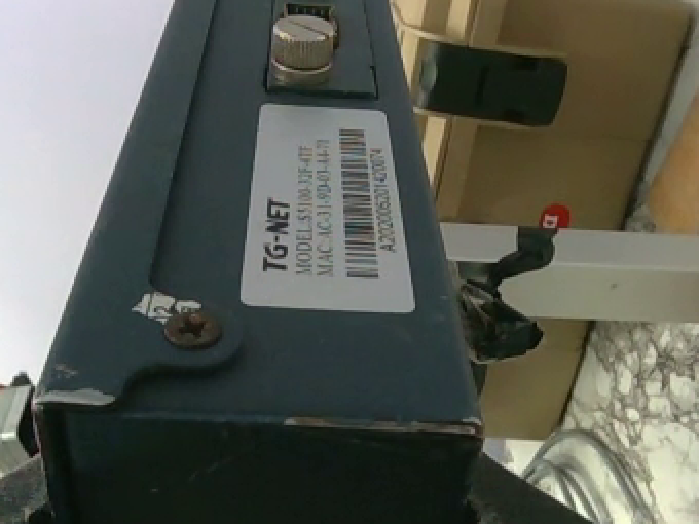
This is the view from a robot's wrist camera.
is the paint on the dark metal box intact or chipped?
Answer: It's chipped in places, with bare spots near the screw and along the edges.
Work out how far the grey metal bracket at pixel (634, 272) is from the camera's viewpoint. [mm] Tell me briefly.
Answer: Looks like 343 mm.
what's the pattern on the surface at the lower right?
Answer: Irregular stone-like patches, white and grey
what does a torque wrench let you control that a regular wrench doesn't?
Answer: How tightly a fastener is turned
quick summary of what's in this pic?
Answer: A close-up of a dark blue metal TG-NET device with a white barcode label, with cardboard, a pale bar and some cable behind it.
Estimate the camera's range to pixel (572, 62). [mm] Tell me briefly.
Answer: That's 630 mm.
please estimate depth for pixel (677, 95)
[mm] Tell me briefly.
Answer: 644 mm from the camera.
